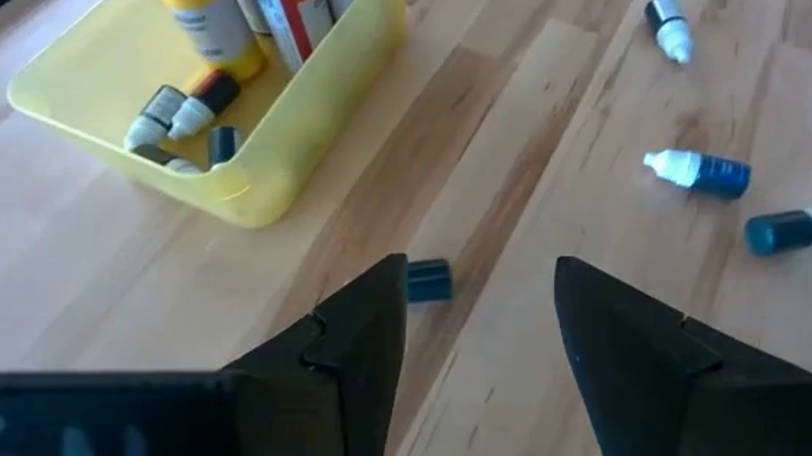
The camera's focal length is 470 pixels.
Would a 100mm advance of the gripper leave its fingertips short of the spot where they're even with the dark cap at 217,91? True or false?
True.

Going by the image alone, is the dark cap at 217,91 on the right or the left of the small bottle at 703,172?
Left.

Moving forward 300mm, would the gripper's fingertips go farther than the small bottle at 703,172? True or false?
True.

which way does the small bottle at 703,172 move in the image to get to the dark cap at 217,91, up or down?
Up.

